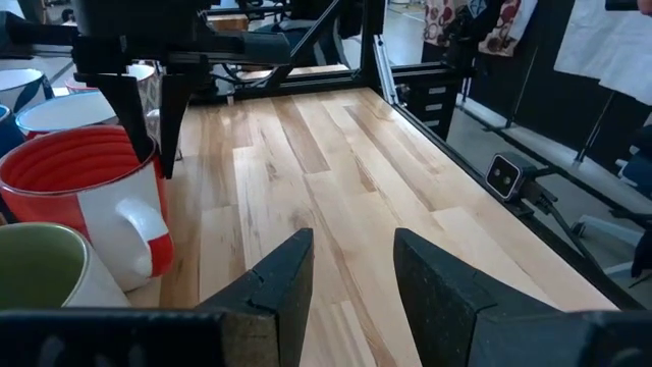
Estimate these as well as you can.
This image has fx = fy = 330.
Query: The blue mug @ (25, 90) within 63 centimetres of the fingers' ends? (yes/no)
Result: yes
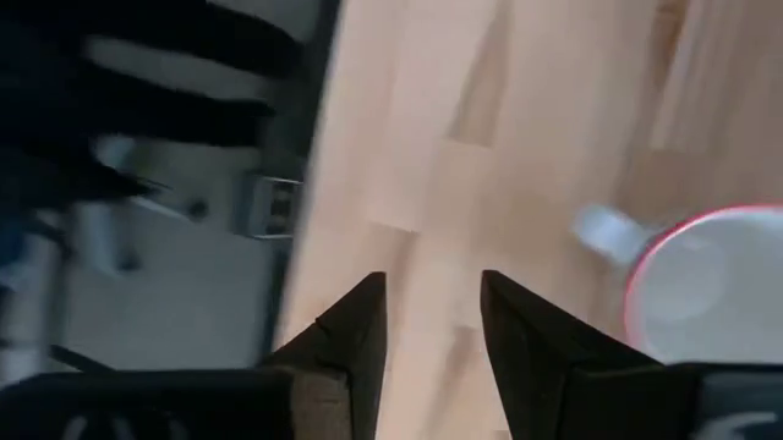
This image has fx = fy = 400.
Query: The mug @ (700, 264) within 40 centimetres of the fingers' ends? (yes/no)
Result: yes
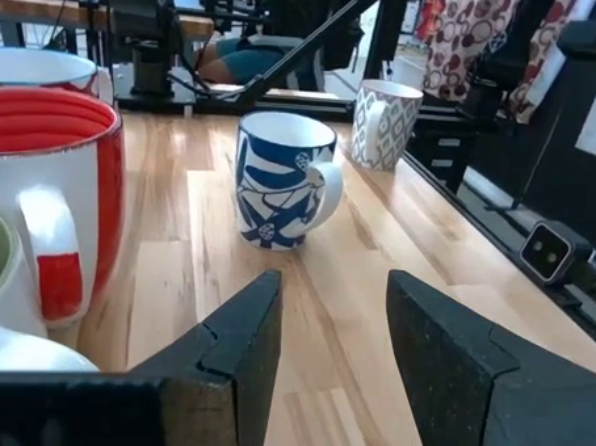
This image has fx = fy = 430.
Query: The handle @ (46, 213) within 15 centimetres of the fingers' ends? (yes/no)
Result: yes
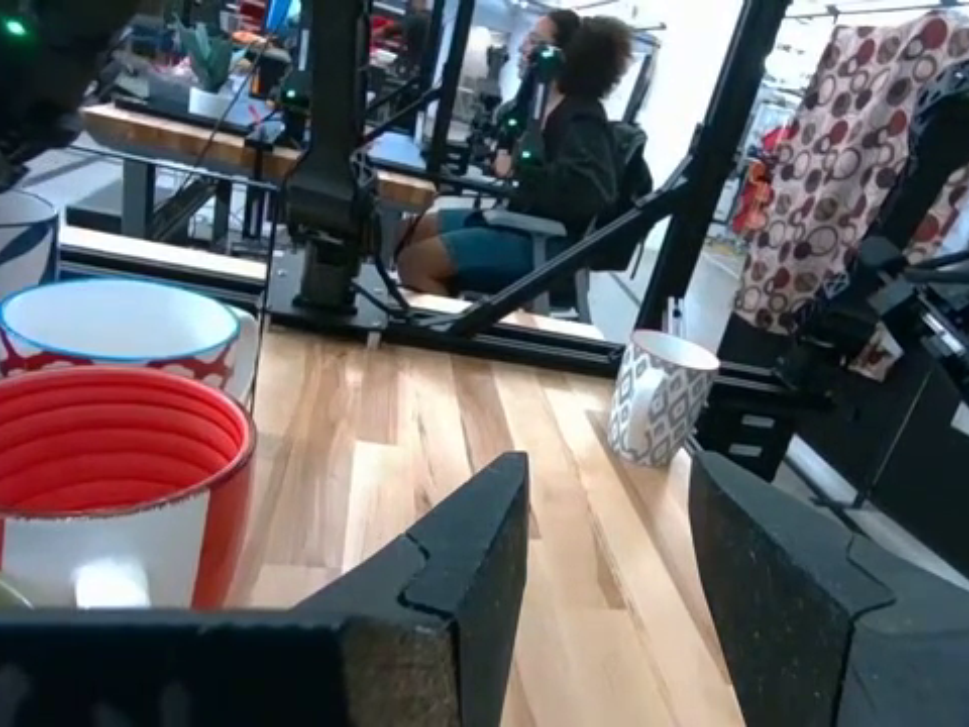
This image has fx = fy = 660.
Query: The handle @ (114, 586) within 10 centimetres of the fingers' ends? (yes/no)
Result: no
